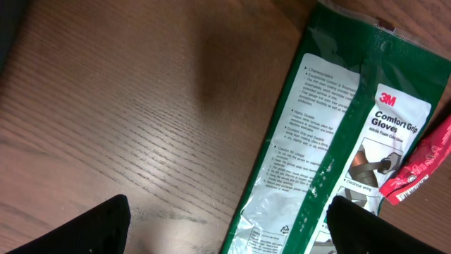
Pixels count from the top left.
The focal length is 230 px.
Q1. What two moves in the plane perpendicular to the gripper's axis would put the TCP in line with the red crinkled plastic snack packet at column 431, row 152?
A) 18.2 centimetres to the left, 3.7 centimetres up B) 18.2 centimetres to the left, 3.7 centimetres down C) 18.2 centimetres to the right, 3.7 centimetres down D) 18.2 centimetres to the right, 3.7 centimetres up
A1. C)

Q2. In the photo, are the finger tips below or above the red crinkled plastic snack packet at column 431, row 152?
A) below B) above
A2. A)

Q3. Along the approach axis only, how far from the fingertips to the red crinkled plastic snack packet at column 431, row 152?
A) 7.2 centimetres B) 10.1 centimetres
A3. B)

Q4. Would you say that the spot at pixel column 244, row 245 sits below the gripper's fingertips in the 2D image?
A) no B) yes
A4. B)

